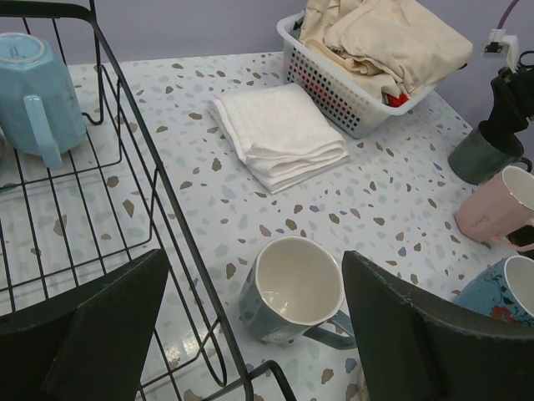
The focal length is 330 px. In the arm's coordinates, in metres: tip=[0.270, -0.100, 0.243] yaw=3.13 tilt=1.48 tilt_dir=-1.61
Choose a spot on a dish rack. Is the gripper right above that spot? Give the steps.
Dish rack: at (121, 154)
Where the gripper would land: (207, 358)
Error right in the image ≈ -0.135 m
Error up in the image ≈ 0.224 m
Image right, in the arm's axes = (cos(yaw), sin(yaw)) = (cos(3.13), sin(3.13)) = (-1.000, 0.012)
Image up, in the arm's axes = (-sin(yaw), cos(yaw)) = (-0.012, -1.000)
Move = error right × image right + error up × image up = -0.135 × (-1.000, 0.012) + 0.224 × (-0.012, -1.000) = (0.132, -0.226) m
New position = tip + move = (0.270, -0.100) + (0.132, -0.226) = (0.402, -0.326) m
Distance to move = √(0.132² + (-0.226)²) = 0.262 m
Lined up (within 0.02 m)? 0.262 ≥ 0.02, so no
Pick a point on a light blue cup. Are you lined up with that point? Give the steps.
Light blue cup: at (42, 120)
Where the gripper would land: (207, 358)
Error right in the image ≈ -0.194 m
Error up in the image ≈ 0.192 m
Image right, in the arm's axes = (cos(yaw), sin(yaw)) = (cos(3.13), sin(3.13)) = (-1.000, 0.012)
Image up, in the arm's axes = (-sin(yaw), cos(yaw)) = (-0.012, -1.000)
Move = error right × image right + error up × image up = -0.194 × (-1.000, 0.012) + 0.192 × (-0.012, -1.000) = (0.192, -0.194) m
New position = tip + move = (0.270, -0.100) + (0.192, -0.194) = (0.462, -0.294) m
Distance to move = √(0.192² + (-0.194)²) = 0.273 m
Lined up (within 0.02 m)? 0.273 ≥ 0.02, so no
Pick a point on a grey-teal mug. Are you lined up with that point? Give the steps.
Grey-teal mug: at (292, 292)
Where the gripper would land: (207, 358)
Error right in the image ≈ 0.076 m
Error up in the image ≈ 0.057 m
Image right, in the arm's axes = (cos(yaw), sin(yaw)) = (cos(3.13), sin(3.13)) = (-1.000, 0.012)
Image up, in the arm's axes = (-sin(yaw), cos(yaw)) = (-0.012, -1.000)
Move = error right × image right + error up × image up = 0.076 × (-1.000, 0.012) + 0.057 × (-0.012, -1.000) = (-0.077, -0.056) m
New position = tip + move = (0.270, -0.100) + (-0.077, -0.056) = (0.193, -0.156) m
Distance to move = √((-0.077)² + (-0.056)²) = 0.095 m
Lined up (within 0.02 m)? 0.095 ≥ 0.02, so no
